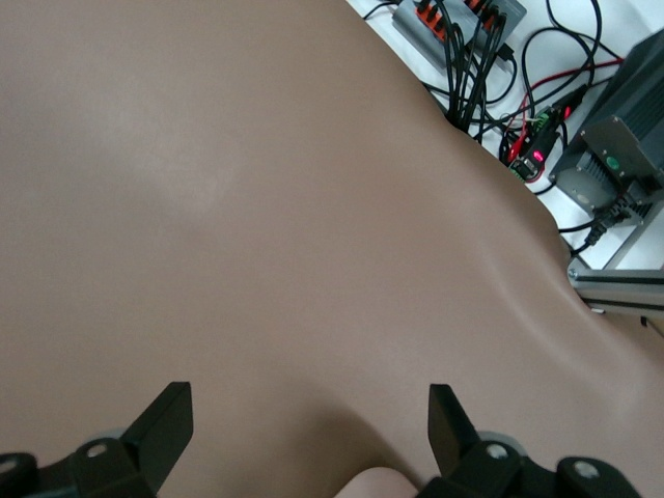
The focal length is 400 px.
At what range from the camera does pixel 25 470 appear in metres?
0.10

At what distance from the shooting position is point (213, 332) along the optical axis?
0.45 metres

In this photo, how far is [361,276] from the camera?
19.11 inches

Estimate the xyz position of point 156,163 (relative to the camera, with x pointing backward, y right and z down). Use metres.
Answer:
(-0.450, -0.201, -0.101)

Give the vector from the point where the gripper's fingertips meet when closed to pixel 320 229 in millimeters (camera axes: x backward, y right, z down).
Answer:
(-315, -8, -90)

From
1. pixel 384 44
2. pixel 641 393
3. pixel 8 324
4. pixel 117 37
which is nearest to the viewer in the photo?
pixel 8 324

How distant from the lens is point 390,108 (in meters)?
0.50

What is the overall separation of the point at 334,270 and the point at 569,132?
0.38m

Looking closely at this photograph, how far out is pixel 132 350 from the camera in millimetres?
437

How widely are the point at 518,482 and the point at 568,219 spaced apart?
21.26 inches

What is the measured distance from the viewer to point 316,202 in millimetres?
480

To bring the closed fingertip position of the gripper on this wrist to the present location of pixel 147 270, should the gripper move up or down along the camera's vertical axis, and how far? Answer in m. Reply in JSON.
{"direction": "up", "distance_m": 0.044}

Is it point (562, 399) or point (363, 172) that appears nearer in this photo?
point (363, 172)

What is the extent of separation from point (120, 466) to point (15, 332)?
0.43 meters

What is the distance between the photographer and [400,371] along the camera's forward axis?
0.49 metres

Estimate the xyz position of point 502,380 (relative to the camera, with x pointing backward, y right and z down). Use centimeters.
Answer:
(-51.1, 21.4, 16.2)

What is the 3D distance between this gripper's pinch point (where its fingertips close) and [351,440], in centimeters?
35.0

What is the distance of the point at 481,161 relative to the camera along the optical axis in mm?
516

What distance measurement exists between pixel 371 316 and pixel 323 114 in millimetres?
251

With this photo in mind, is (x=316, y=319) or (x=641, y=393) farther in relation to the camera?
(x=641, y=393)

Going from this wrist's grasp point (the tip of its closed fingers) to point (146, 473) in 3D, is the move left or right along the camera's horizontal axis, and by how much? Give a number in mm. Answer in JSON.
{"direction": "left", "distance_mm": 45}

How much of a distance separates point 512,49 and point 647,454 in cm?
57.4

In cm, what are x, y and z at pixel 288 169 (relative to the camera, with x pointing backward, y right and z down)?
(-47.6, -5.5, -9.9)

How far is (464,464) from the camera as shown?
0.326 feet

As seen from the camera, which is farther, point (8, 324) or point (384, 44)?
point (384, 44)

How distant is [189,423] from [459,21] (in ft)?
1.72

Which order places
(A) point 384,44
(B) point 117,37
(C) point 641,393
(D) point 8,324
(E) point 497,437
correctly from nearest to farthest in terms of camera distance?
1. (E) point 497,437
2. (D) point 8,324
3. (B) point 117,37
4. (A) point 384,44
5. (C) point 641,393
